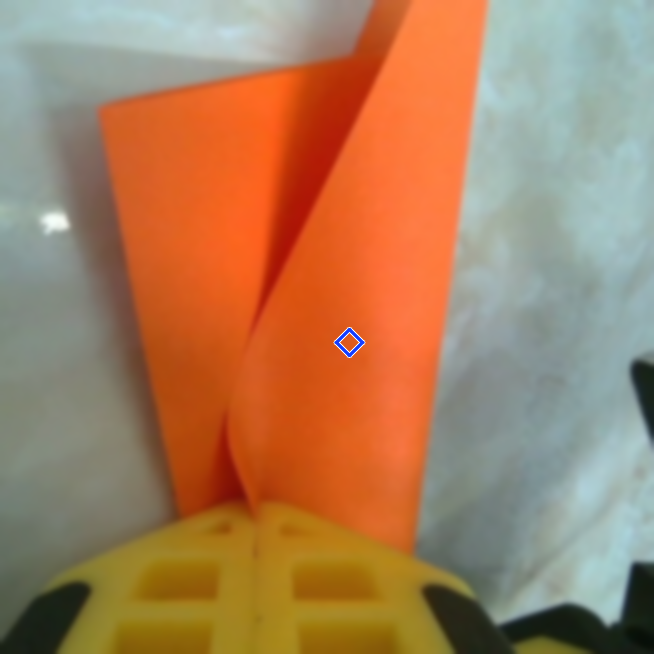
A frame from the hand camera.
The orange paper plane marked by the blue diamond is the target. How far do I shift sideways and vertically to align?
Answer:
Right by 1.6 cm / up by 3.1 cm
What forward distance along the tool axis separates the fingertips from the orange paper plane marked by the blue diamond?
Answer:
1.1 cm
